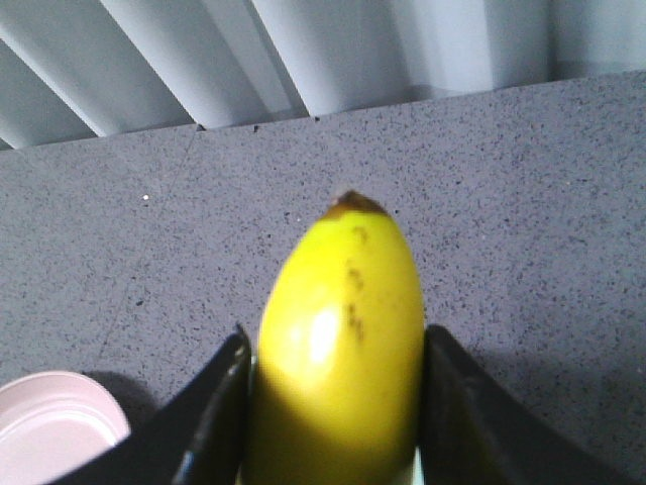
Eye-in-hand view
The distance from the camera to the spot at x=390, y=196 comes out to 37.4 cm.
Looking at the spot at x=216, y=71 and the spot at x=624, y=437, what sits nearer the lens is the spot at x=624, y=437.
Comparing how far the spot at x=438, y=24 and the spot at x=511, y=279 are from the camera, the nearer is the spot at x=511, y=279.
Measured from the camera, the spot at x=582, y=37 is 37.3 cm away.
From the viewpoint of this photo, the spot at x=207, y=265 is 39.7 cm away.
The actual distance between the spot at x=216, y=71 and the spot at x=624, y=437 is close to 41.6 cm.
